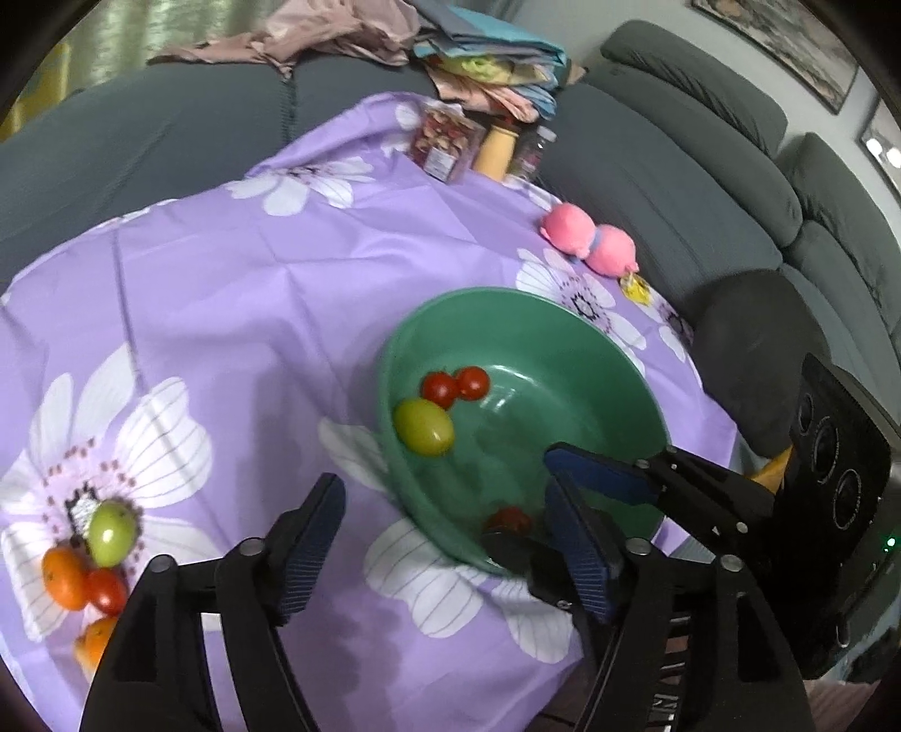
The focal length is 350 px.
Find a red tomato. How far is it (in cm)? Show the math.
Pixel: (439, 387)
Endpoints: (423, 379), (456, 397)
Span in the image = sqrt((456 - 423)**2 + (397 - 379)**2) = 38 px
Real span ~ 2.7 cm
Depth = focal length * real span / span in the image = 350 * 2.7 / 38 = 24.9 cm
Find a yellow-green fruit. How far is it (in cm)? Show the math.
Pixel: (423, 425)
Endpoints: (400, 403), (447, 450)
Span in the image = sqrt((447 - 400)**2 + (450 - 403)**2) = 66 px
Real span ~ 4.5 cm
Depth = focal length * real span / span in the image = 350 * 4.5 / 66 = 23.9 cm
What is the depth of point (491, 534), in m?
0.117
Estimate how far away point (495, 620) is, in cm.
16.2
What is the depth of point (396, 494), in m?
0.192
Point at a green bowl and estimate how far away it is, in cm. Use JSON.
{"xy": [561, 382], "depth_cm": 29.5}
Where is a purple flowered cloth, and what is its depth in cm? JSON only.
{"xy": [189, 362], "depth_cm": 19.0}
